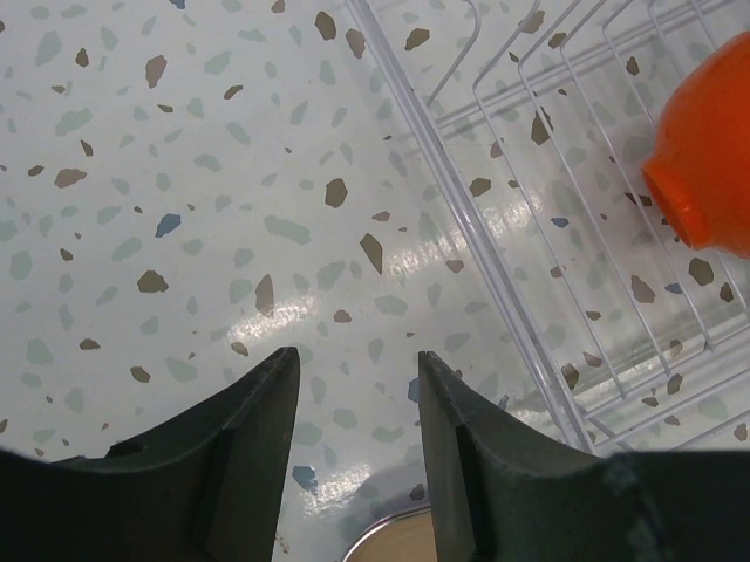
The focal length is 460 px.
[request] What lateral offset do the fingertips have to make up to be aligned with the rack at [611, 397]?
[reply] Roughly 15.3 centimeters to the right.
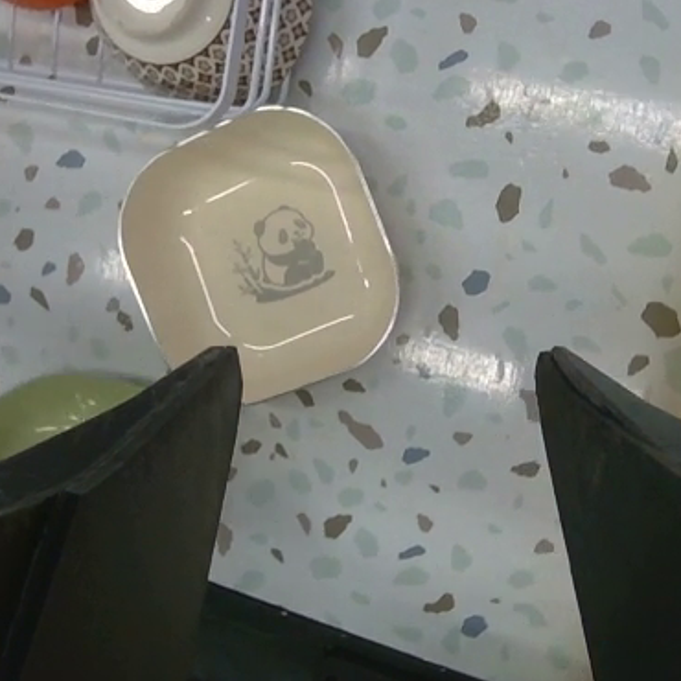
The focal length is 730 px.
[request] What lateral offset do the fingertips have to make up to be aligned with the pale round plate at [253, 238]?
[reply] Roughly 7.9 centimeters to the left.
